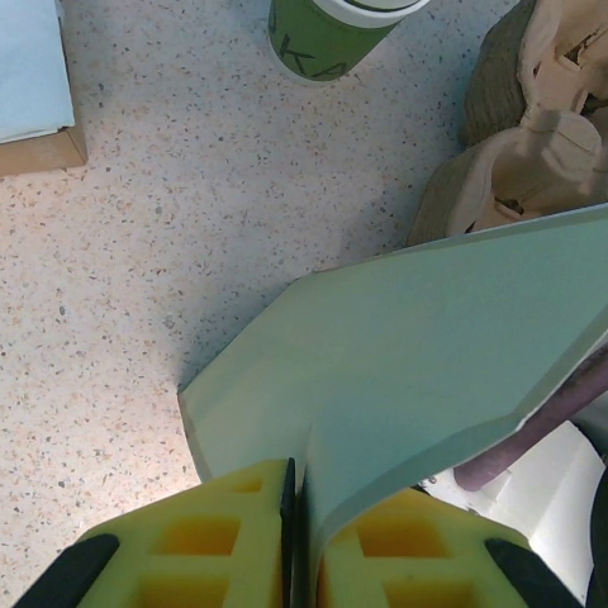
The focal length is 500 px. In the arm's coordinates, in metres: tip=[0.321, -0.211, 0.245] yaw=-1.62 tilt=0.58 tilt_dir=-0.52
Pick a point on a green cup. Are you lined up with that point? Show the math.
Green cup: pixel (321, 38)
Where the gripper would land: (200, 371)
Offset right in the image ≈ 0.058 m
Offset up in the image ≈ 0.186 m
Image right, in the arm's axes = (cos(yaw), sin(yaw)) = (cos(-1.62), sin(-1.62)) = (-0.049, -0.999)
Image up, in the arm's axes = (-sin(yaw), cos(yaw)) = (0.999, -0.049)
Move = offset right × image right + offset up × image up = 0.058 × (-0.049, -0.999) + 0.186 × (0.999, -0.049) = (0.183, -0.067) m
Target = tip + move = (0.321, -0.211) + (0.183, -0.067) = (0.504, -0.278) m
Length of the move = √(0.183² + (-0.067)²) = 0.195 m
Lined up (within 0.02 m)? 0.195 ≥ 0.02, so no
